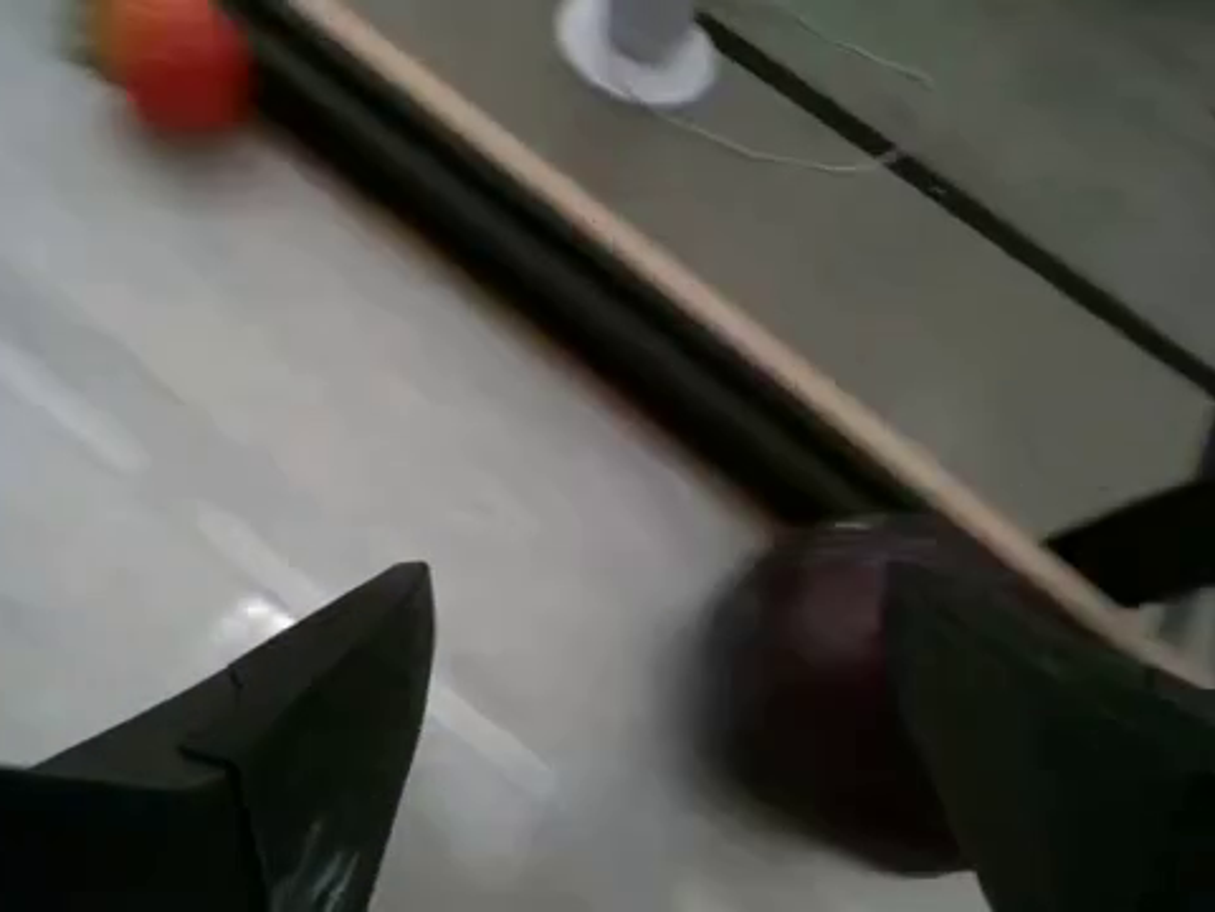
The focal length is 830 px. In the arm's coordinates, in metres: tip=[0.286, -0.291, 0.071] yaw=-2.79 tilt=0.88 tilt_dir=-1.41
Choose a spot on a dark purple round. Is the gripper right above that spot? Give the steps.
Dark purple round: at (839, 685)
Where the gripper would land: (555, 711)
Error right in the picture: about 0.043 m
Error up in the picture: about -0.002 m
Picture right, in the arm's axes = (cos(yaw), sin(yaw)) = (cos(-2.79), sin(-2.79)) = (-0.939, -0.344)
Picture up, in the arm's axes = (-sin(yaw), cos(yaw)) = (0.344, -0.939)
Move = error right * picture right + error up * picture up = 0.043 * (-0.939, -0.344) + (-0.002) * (0.344, -0.939) = (-0.041, -0.013) m
Goal = tip + move = (0.286, -0.291) + (-0.041, -0.013) = (0.245, -0.304) m
Length of the move = sqrt((-0.041)^2 + (-0.013)^2) = 0.043 m
Lined up (within 0.02 m)? 0.043 >= 0.02, so no
